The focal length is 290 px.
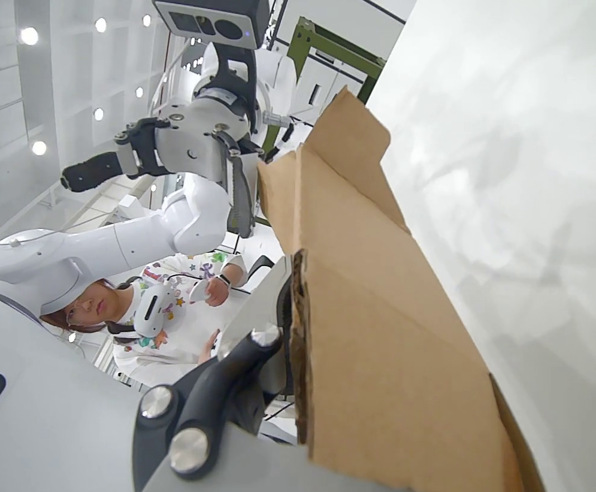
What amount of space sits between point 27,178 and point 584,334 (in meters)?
5.998

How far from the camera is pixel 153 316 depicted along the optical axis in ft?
2.794

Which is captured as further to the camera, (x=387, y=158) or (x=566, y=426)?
(x=387, y=158)

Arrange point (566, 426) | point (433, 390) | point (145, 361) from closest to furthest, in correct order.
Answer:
1. point (433, 390)
2. point (566, 426)
3. point (145, 361)

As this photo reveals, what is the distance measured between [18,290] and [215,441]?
0.563 m

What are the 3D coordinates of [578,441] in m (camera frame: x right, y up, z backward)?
(0.138, -0.097, -0.119)

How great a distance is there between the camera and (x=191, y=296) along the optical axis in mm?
918

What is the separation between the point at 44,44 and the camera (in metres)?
3.612

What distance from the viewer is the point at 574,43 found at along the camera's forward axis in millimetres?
168

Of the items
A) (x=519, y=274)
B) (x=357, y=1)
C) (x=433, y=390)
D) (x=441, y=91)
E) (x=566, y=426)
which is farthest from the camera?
(x=357, y=1)

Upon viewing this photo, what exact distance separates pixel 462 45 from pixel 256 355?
38.1 centimetres

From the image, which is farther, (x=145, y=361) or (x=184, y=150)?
(x=145, y=361)

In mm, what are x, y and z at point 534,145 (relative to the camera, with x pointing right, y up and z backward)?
(168, 72, -186)

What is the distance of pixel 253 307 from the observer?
9.7cm

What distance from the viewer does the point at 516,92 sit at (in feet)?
0.690

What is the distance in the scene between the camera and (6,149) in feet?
12.347

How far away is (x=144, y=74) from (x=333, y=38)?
21.077 feet

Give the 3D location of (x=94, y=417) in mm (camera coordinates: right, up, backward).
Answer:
(-272, -228, -368)

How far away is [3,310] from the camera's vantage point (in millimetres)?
362

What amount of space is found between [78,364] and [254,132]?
15.83 inches

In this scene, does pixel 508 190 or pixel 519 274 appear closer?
pixel 519 274

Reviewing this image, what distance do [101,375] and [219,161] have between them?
39.9cm

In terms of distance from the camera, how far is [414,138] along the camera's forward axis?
345 mm
